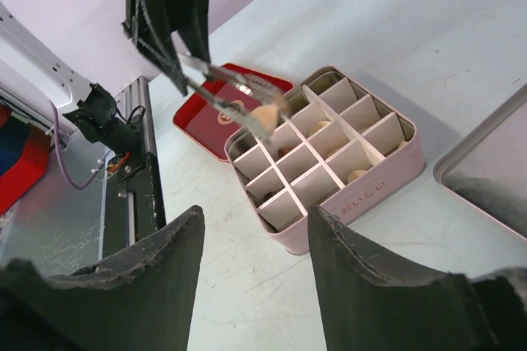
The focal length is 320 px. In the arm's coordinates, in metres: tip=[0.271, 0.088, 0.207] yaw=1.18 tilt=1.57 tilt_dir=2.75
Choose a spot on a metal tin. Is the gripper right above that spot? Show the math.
Metal tin: pixel (500, 170)
Spot straight below the gripper: (365, 317)
Error right in the picture ≈ 0.153 m
Error up in the picture ≈ 0.109 m
Picture right, in the arm's axes = (cos(yaw), sin(yaw)) = (cos(1.18), sin(1.18)) = (0.381, 0.925)
Picture up, in the arm's axes = (-sin(yaw), cos(yaw)) = (-0.925, 0.381)
Move = error right × picture right + error up × picture up = 0.153 × (0.381, 0.925) + 0.109 × (-0.925, 0.381) = (-0.043, 0.183) m
Goal = tip + move = (0.271, 0.088) + (-0.043, 0.183) = (0.228, 0.271) m
Distance to move = √((-0.043)² + 0.183²) = 0.188 m
Lined up (within 0.02 m)? 0.188 ≥ 0.02, so no
